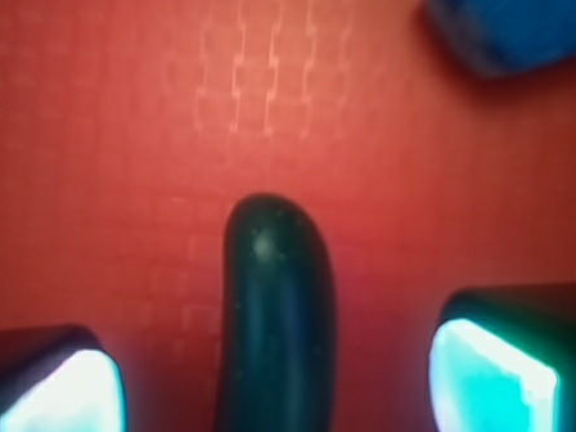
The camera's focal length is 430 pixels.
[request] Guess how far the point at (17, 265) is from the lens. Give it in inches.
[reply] Approx. 3.9 in
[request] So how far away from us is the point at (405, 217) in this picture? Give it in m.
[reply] Approx. 0.098 m
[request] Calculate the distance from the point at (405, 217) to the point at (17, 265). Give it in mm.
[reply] Approx. 93 mm
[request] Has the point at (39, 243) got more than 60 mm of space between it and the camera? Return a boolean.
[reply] True
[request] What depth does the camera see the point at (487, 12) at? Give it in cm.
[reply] Approx. 8.0 cm
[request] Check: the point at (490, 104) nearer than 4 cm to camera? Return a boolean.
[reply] False
